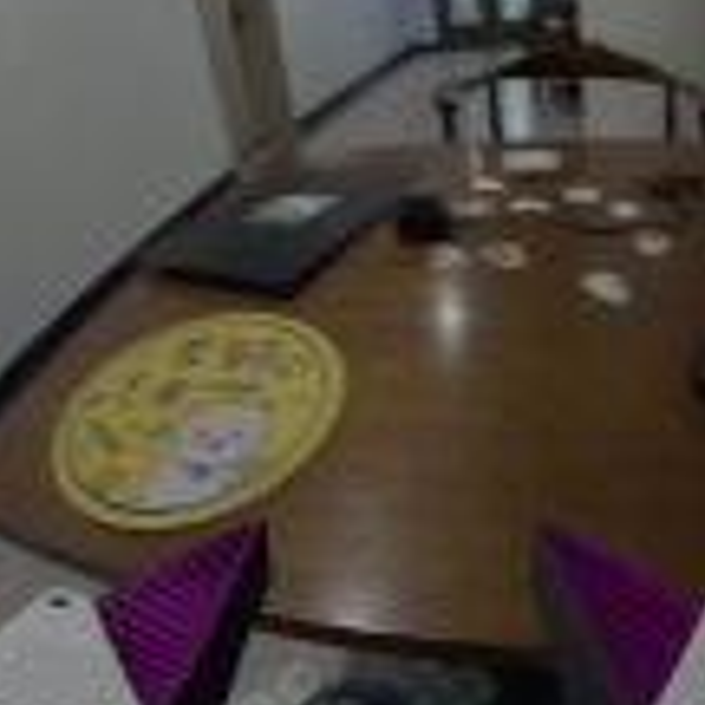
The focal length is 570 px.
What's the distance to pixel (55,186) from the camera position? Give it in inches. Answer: 76 inches
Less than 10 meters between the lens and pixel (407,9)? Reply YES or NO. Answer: YES
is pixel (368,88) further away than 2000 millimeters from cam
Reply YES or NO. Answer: YES
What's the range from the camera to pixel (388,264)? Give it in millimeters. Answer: 516 millimeters
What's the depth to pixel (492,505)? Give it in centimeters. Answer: 28 centimeters
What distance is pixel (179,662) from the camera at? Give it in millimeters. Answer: 91 millimeters
